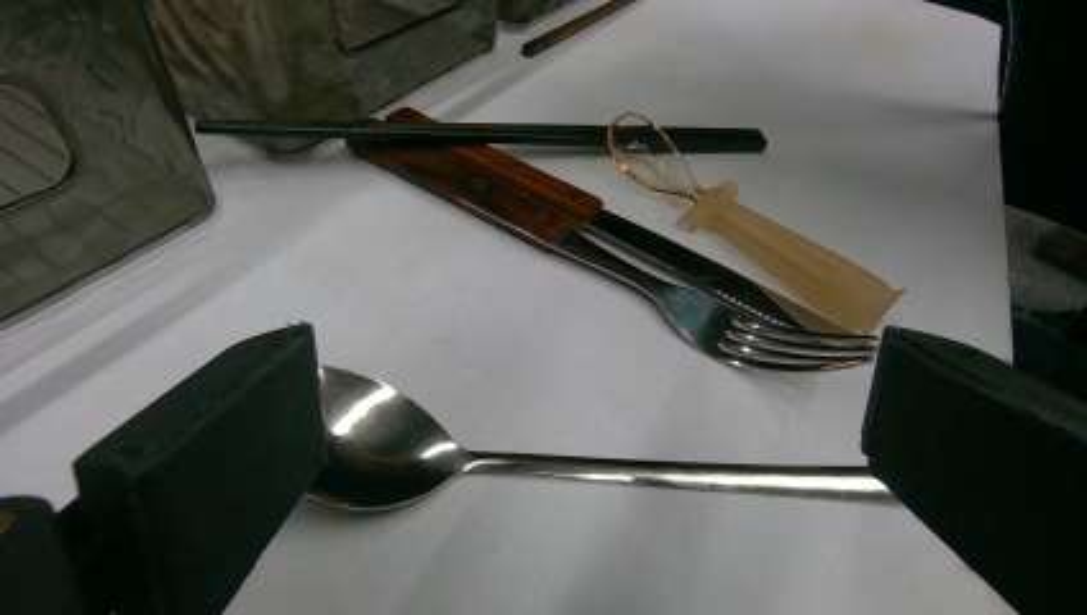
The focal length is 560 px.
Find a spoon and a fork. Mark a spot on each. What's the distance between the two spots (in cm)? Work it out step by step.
Spoon: pixel (398, 457), depth ≈ 13.7 cm
Fork: pixel (744, 342), depth ≈ 17.9 cm
Gap across the image ≈ 10.4 cm
Depth gap = 17.9 - 13.7 = 4.2 cm
Total distance = sqrt(gap across the image^2 + depth gap^2) = sqrt(10.4^2 + 4.2^2) = 11.2 cm
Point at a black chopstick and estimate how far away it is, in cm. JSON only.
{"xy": [572, 134], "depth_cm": 23.7}
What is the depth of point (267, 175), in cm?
21.2
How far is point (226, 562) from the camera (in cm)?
6.4
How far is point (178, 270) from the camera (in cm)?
17.6
